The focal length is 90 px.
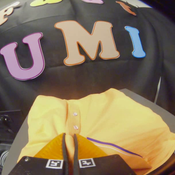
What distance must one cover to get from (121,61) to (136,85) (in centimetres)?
24.2

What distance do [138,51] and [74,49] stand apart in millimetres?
450

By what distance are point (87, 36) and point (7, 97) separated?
670mm

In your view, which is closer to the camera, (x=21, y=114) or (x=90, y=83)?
(x=21, y=114)

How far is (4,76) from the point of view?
0.429 meters

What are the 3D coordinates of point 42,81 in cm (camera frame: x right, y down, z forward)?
(-25.5, -4.7, 49.8)

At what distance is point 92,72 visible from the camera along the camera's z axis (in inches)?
21.03

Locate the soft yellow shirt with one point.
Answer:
(114, 119)

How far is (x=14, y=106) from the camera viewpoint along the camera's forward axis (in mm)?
501

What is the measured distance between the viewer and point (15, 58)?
16.10 inches

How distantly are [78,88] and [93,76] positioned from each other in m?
0.119

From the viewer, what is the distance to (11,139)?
0.959 ft

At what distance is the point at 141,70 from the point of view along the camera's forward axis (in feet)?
2.000

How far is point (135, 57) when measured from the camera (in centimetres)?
56.4

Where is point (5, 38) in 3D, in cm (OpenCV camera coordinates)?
(-47.1, -37.8, 32.7)

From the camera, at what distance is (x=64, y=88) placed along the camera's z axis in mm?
540

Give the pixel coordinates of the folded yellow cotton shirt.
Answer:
[103,121]

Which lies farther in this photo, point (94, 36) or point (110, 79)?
point (110, 79)

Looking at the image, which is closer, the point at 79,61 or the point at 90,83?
the point at 79,61
